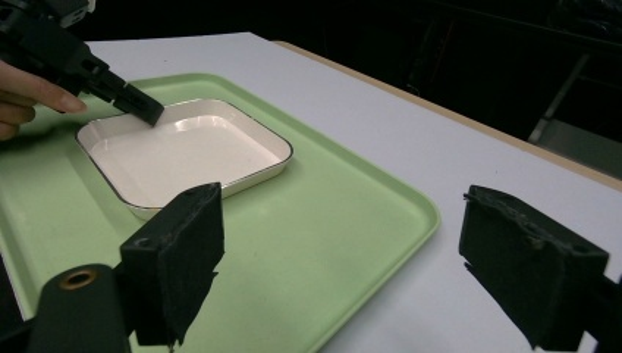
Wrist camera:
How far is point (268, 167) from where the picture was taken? Its depth is about 0.276 metres.
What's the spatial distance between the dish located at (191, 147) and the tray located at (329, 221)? Around 0.157 metres, point to point.
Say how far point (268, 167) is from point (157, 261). I get 0.216 metres.
